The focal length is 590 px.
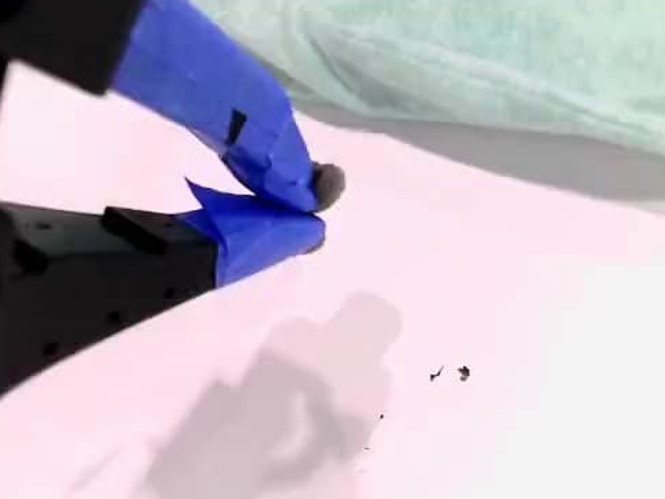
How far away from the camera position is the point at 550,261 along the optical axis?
0.13m

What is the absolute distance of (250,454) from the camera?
0.15 m

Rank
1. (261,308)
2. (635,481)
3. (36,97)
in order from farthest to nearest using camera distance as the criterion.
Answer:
(36,97)
(261,308)
(635,481)

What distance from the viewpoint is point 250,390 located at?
0.521ft

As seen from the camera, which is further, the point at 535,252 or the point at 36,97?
the point at 36,97

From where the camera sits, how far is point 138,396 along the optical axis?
0.17 m

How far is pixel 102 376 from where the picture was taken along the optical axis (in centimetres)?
18.2

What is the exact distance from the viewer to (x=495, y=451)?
0.13 m

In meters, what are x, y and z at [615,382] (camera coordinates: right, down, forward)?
(0.058, 0.030, 0.121)

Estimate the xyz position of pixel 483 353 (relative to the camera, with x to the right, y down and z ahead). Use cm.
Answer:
(3.5, 2.6, 13.5)

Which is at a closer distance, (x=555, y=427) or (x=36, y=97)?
(x=555, y=427)

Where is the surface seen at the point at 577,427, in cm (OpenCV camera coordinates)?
(5.1, 4.1, 12.2)

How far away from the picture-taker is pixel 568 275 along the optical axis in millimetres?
131

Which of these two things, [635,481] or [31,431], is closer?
[635,481]

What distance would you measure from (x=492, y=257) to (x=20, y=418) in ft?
0.49

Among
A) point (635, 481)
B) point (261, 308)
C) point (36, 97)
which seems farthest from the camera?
point (36, 97)

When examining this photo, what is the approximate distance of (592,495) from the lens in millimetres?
118

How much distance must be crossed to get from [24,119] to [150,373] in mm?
123

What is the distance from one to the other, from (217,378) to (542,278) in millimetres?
90

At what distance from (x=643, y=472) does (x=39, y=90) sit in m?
0.23

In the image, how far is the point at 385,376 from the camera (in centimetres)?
14.3
